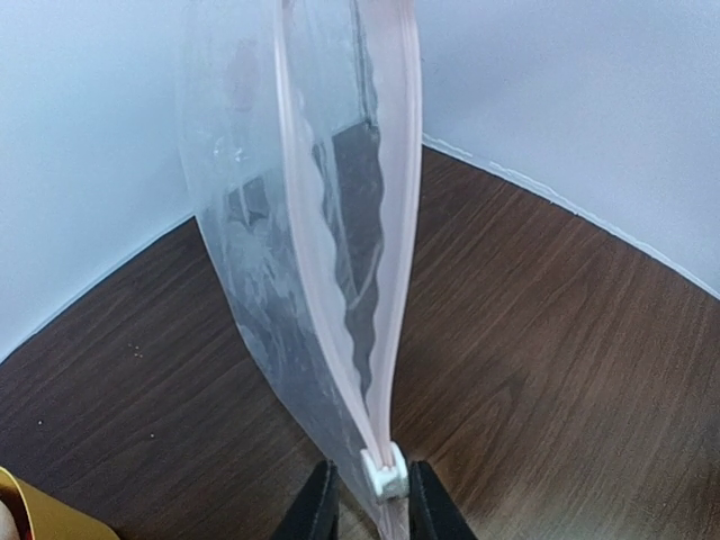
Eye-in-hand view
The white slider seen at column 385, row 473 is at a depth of 3 in.
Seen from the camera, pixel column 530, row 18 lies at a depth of 14 in.
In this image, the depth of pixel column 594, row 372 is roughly 11 in.
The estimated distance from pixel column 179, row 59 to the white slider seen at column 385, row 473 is 19 in.
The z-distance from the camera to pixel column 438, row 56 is 19 in.
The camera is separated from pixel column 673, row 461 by 8 in.
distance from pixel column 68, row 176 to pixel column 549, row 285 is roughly 21 in
